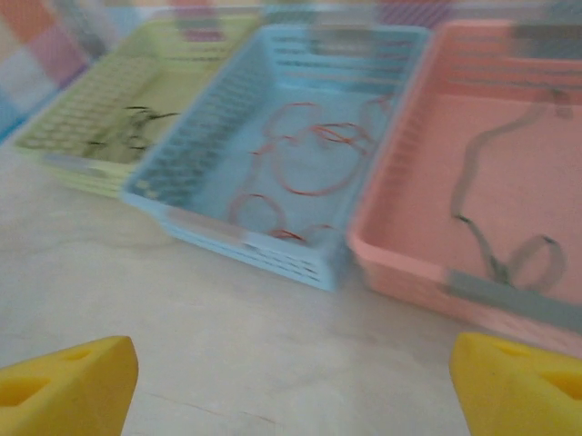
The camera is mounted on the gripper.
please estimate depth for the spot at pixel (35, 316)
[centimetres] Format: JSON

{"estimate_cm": 36.6}

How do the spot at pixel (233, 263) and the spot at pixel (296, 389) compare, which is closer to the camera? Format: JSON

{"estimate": "spot at pixel (296, 389)"}

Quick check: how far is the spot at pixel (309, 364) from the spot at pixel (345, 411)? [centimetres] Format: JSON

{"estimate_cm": 4.2}

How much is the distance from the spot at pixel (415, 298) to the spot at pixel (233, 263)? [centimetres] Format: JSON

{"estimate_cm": 17.0}

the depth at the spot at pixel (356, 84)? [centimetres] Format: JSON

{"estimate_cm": 44.8}

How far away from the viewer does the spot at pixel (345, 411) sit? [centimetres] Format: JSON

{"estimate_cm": 25.4}

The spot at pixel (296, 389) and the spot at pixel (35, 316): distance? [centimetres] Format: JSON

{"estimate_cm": 28.6}

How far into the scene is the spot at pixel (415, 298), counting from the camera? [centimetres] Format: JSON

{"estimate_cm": 27.2}

